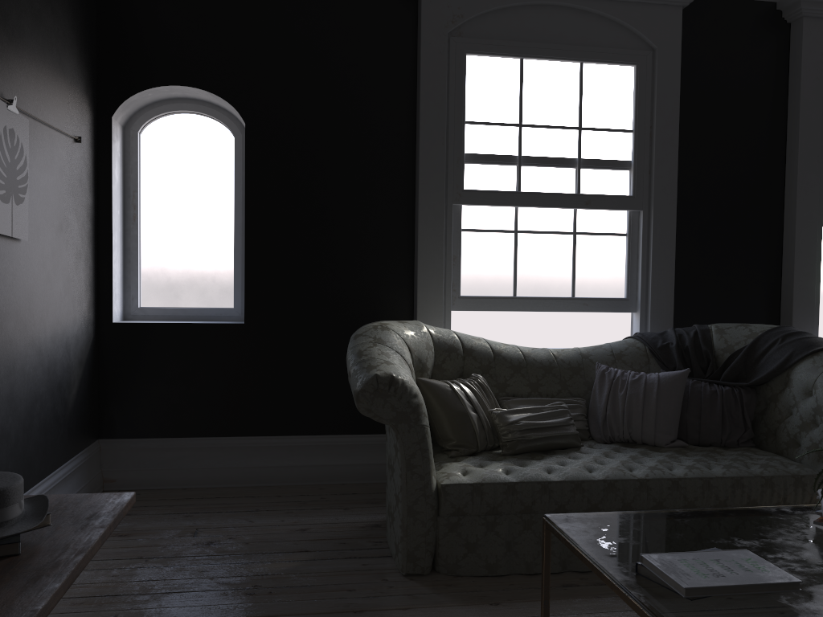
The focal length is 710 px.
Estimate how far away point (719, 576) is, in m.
1.78
